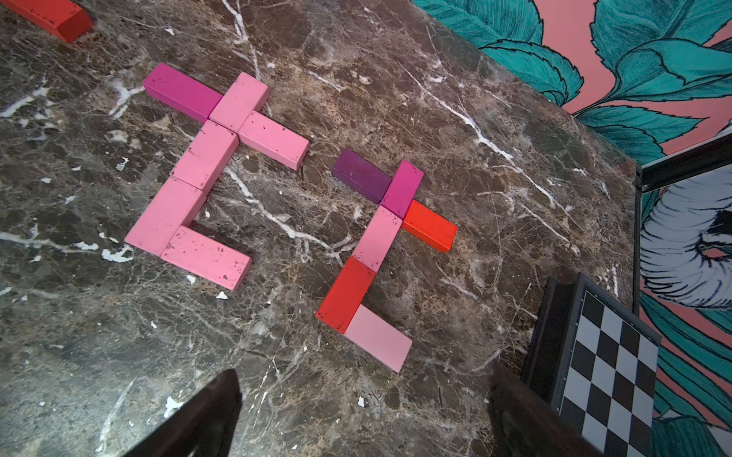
Only counting the approach direction, the red foot block at (344, 297) is forward of the fingertip plane by 0.124 m.
Only counting the approach direction, the pale pink block at (370, 332) is forward of the fingertip plane by 0.110 m.
Only counting the approach direction, the magenta block at (174, 88) is forward of the fingertip plane by 0.206 m.
Only counting the approach direction, the red arm block at (59, 16) is forward of the fingertip plane by 0.216 m.
